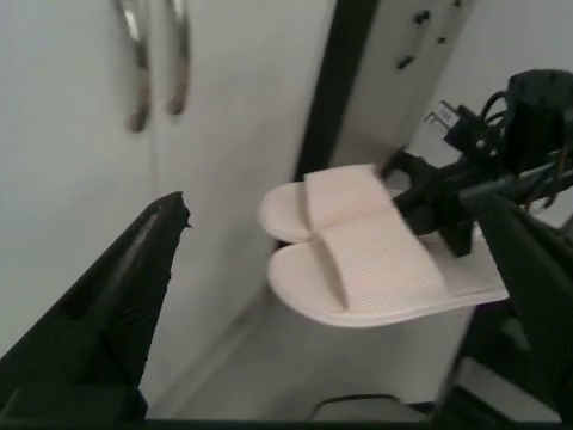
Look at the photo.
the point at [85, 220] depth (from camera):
338 millimeters
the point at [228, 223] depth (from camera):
556 millimeters
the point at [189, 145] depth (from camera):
415 millimeters
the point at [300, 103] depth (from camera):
588 millimeters
